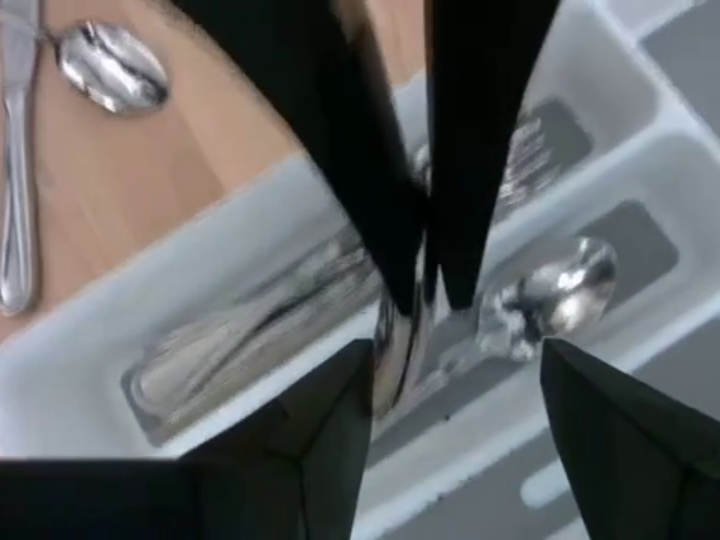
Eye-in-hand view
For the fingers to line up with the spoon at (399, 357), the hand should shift 1.3 cm to the left.
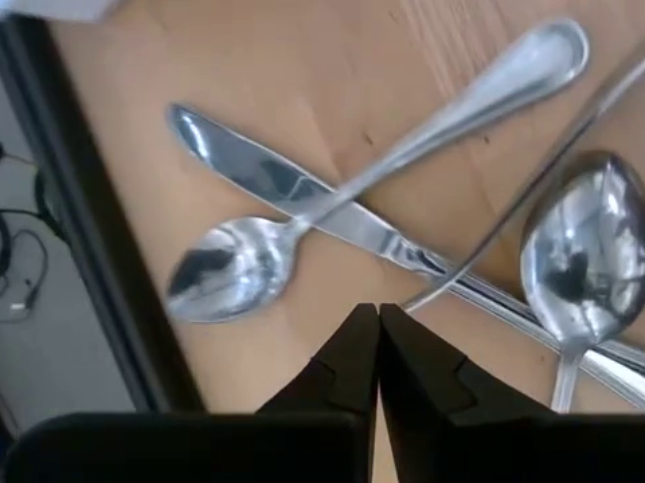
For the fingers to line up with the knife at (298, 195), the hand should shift 2.8 cm to the left.
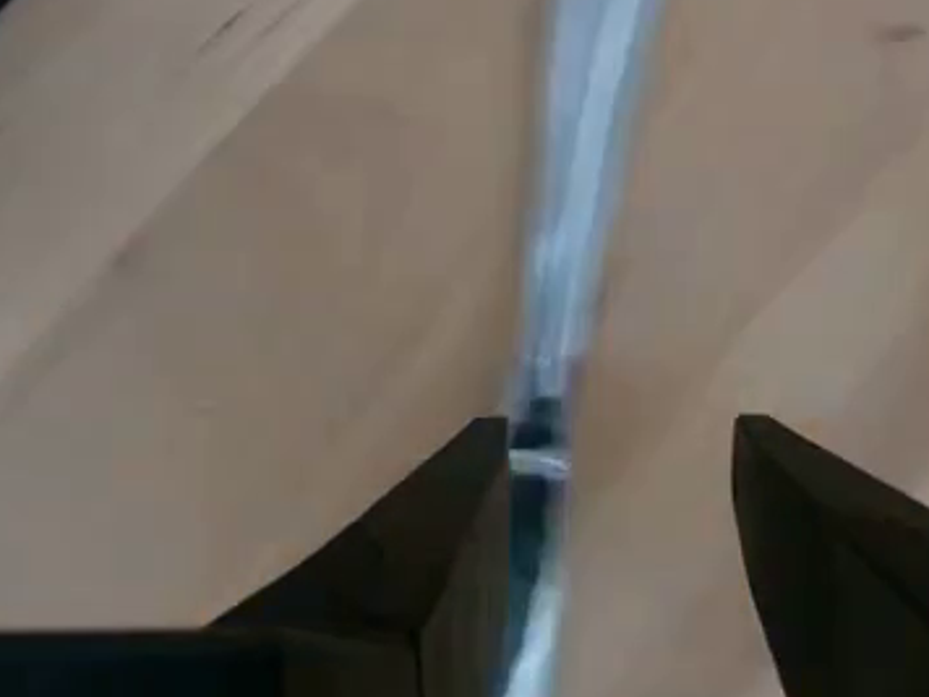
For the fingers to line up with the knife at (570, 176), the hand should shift 0.4 cm to the left.
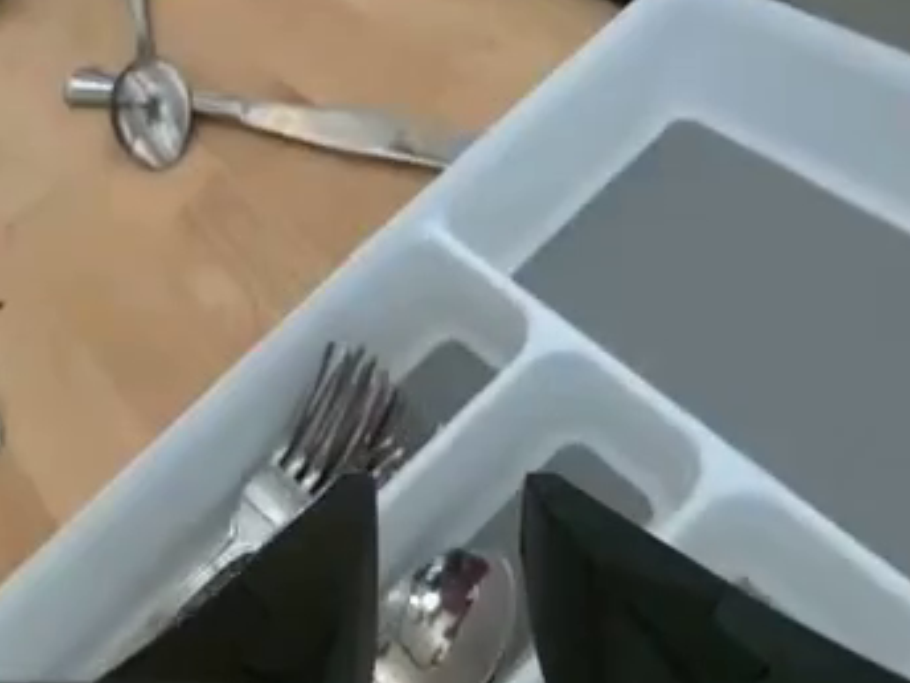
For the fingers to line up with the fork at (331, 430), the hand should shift 2.2 cm to the left.
